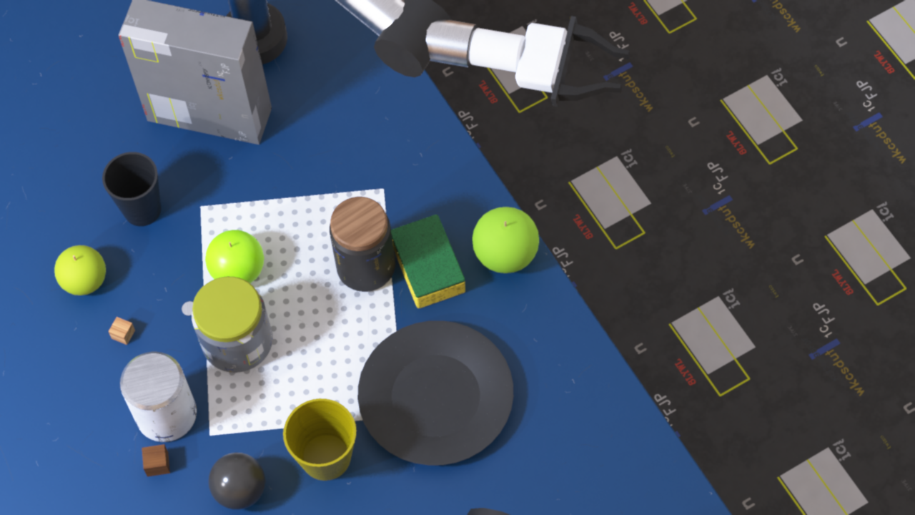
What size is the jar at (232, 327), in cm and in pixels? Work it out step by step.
Physical span ≈ 12.2 cm
Edge pixels: (216, 278), (247, 370)
Apparent span = √((247 − 216)² + (370 − 278)²) = 97 px
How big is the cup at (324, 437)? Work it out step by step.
Physical span ≈ 9.2 cm
Edge pixels: (295, 408), (349, 462)
Apparent span = √((349 − 295)² + (462 − 408)²) = 76 px
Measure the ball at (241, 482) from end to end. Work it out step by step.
Physical span ≈ 6.6 cm
Edge pixels: (211, 468), (262, 493)
Apparent span = √((262 − 211)² + (493 − 468)²) = 57 px
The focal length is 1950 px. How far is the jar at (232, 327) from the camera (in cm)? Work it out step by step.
Distance = focal length × physical span / apparent span = 1950 × 12.2 / 97 = 245.3 cm
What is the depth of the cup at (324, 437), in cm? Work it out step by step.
Distance = focal length × physical span / apparent span = 1950 × 9.2 / 76 = 236.1 cm
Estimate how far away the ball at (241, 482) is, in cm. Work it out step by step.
Distance = focal length × physical span / apparent span = 1950 × 6.6 / 57 = 225.8 cm
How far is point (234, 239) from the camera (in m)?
2.399
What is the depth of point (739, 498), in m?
2.943
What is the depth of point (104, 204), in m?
2.502
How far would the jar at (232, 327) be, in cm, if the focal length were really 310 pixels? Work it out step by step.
Distance = focal length × physical span / apparent span = 310 × 12.2 / 97 = 39.0 cm
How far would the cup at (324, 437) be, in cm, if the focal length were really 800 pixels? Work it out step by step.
Distance = focal length × physical span / apparent span = 800 × 9.2 / 76 = 96.8 cm
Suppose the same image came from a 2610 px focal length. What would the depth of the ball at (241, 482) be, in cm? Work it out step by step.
Distance = focal length × physical span / apparent span = 2610 × 6.6 / 57 = 302.2 cm
